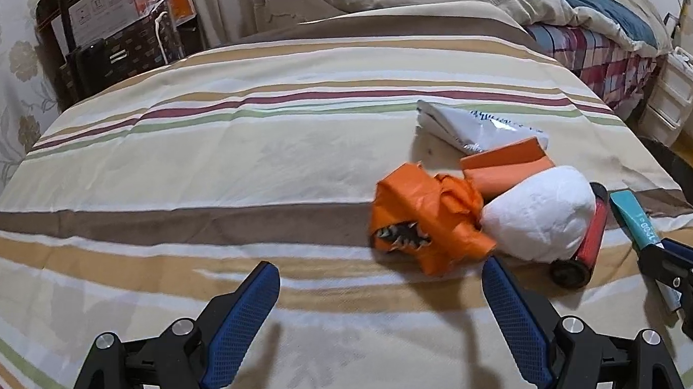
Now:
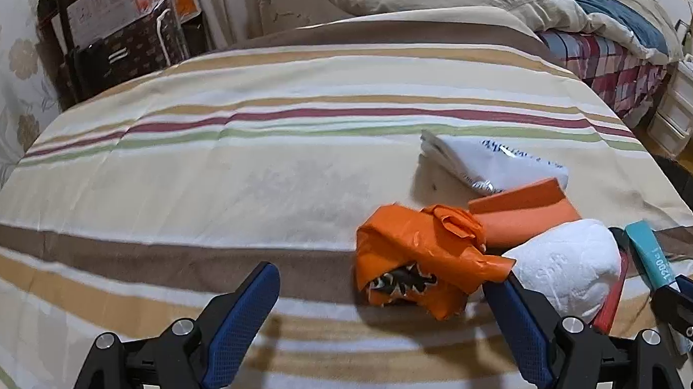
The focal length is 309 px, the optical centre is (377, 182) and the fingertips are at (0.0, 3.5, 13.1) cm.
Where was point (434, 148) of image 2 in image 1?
[429, 117]
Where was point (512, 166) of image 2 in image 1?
[497, 131]
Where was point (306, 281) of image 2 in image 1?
[321, 230]
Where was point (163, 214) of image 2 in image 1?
[183, 184]
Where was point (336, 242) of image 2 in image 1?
[347, 196]
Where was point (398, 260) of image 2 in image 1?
[402, 217]
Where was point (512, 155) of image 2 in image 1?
[497, 122]
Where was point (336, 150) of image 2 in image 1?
[344, 124]
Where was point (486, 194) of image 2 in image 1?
[475, 153]
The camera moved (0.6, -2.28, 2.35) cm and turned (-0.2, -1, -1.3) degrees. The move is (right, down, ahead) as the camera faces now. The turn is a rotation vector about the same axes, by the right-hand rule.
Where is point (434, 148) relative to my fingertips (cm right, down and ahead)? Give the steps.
Same point in image 1: (429, 117)
Lens distortion: small
Without the rotation = (429, 117) rotated by (0.2, 1, 1.3) degrees = (436, 117)
Disparity in y = 117 - 148 = -31 px
Pixels from centre = 117 - 182 = -65 px
Depth = (focal length * move down - pixels from centre * move ahead) / disparity = (309 * (-2.28) - (-65) * 2.35) / (-31) = (-704.52 - (-152.75)) / (-31) = -551.77 / (-31) = 17.8 cm
Right of the camera = (x - centre x) * depth / focal length = (434 - 377) * 17.8 / 309 = 3.3 cm
Down from the camera = (y - centre y) * depth / focal length = (148 - 182) * 17.8 / 309 = -2.0 cm
From the fingertips = (right, down, depth) - fingertips = (3.3, -2.0, 17.8) - (0.0, 3.5, 13.1) = (3.3, -5.5, 4.7) cm
If I closed now, would that point be between the fingertips? no
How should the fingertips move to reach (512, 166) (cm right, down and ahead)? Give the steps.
Same point in image 1: (497, 131)
Lens distortion: too large to triangulate
Depth by eye ≈ 15.9 cm
Right of the camera ≈ 7.5 cm
Down from the camera ≈ -0.9 cm
From the fingertips = (right, down, depth) - fingertips = (7.5, -0.9, 15.9) - (0.0, 3.5, 13.1) = (7.5, -4.4, 2.8) cm
If I closed now, would that point be between the fingertips? no
